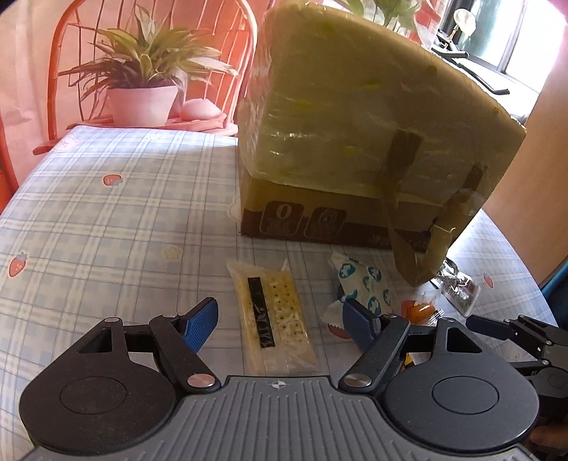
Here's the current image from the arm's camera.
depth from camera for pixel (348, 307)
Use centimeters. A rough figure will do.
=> It's roughly 13 centimetres from the lens.
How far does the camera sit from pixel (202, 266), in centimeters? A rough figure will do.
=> It's about 23 centimetres away.
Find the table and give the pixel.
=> (106, 220)
